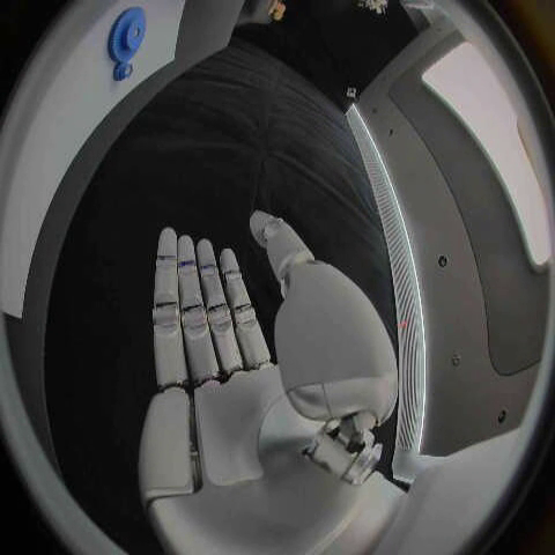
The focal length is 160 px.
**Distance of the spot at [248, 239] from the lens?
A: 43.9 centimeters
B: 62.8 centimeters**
B

